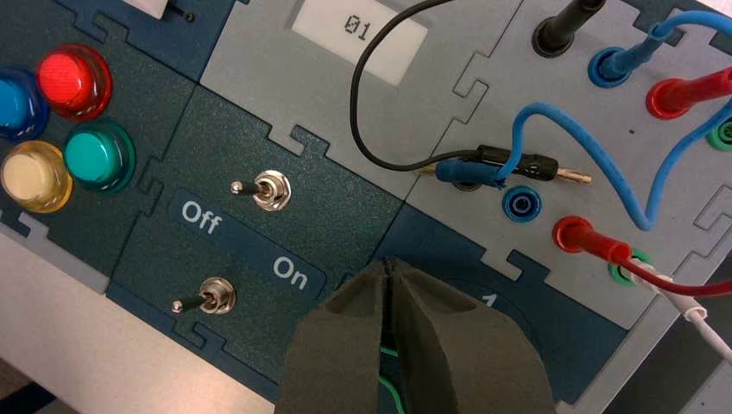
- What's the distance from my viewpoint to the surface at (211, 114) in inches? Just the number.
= 6.0
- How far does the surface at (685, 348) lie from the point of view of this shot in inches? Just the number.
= 5.4
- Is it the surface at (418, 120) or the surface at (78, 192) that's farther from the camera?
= surface at (78, 192)
